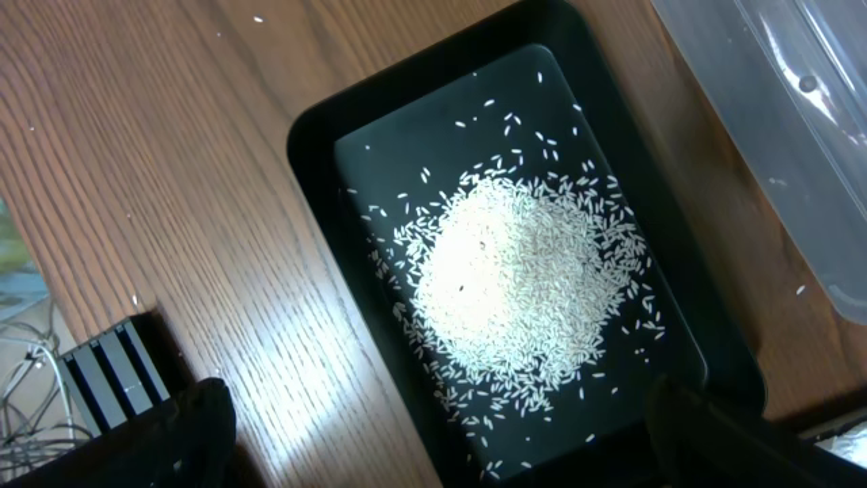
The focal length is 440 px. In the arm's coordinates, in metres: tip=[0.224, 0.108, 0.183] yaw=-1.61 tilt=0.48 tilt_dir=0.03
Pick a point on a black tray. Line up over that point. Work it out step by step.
Black tray: at (377, 133)
Going straight down, the gripper lands at: (445, 303)
Error right in the picture ≈ -0.045 m
Error up in the picture ≈ 0.110 m
Picture right, in the arm's axes = (cos(yaw), sin(yaw)) = (cos(-1.61), sin(-1.61)) = (-0.039, -0.999)
Picture up, in the arm's axes = (-sin(yaw), cos(yaw)) = (0.999, -0.039)
Move = error right × picture right + error up × picture up = -0.045 × (-0.039, -0.999) + 0.110 × (0.999, -0.039) = (0.112, 0.041) m
New position = tip + move = (0.224, 0.108) + (0.112, 0.041) = (0.336, 0.149) m
Length of the move = √(0.112² + 0.041²) = 0.119 m
Lined up to begin with (within 0.02 m)? 0.119 ≥ 0.02, so no
